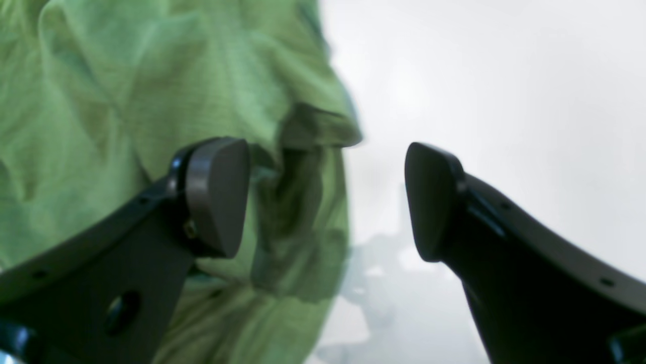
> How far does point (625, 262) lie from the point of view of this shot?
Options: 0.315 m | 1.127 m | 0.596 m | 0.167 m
0.167 m
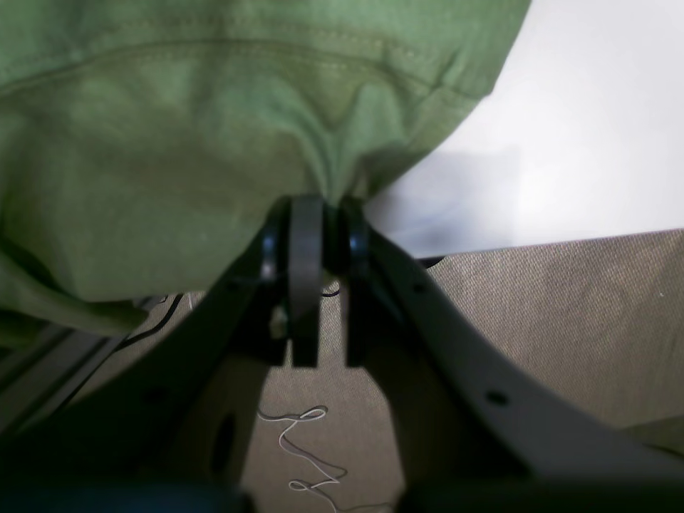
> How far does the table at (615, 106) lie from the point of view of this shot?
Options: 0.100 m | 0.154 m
0.100 m
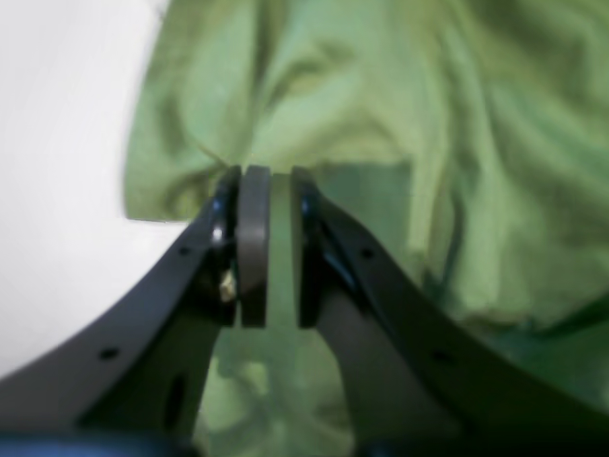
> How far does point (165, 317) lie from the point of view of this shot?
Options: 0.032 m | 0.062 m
0.062 m
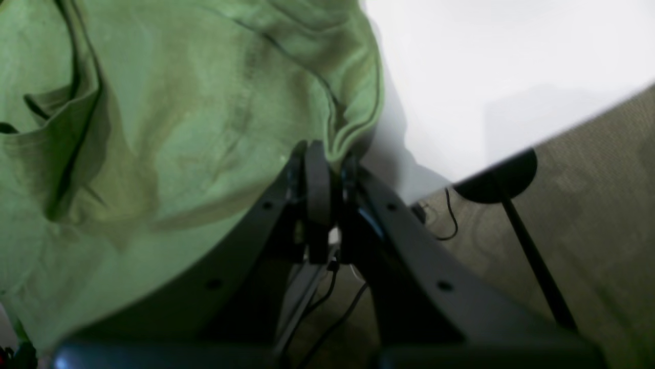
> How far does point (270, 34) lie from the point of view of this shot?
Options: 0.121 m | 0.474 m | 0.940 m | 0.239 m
0.121 m
